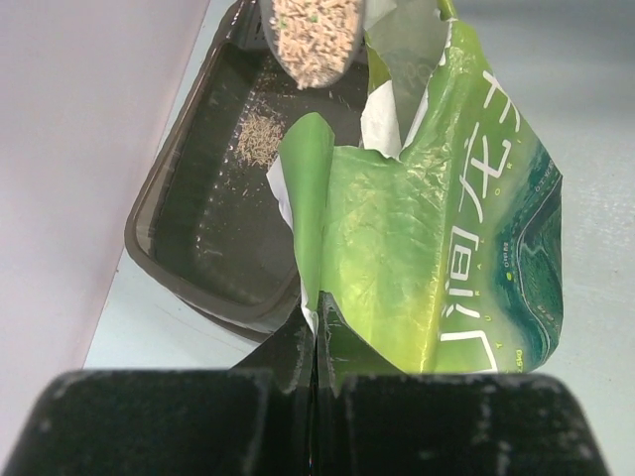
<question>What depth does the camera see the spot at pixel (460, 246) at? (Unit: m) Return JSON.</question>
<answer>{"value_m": 0.193}</answer>
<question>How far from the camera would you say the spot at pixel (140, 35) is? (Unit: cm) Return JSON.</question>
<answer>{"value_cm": 50.9}</answer>
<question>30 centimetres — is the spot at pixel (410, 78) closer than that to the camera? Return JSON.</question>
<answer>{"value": true}</answer>
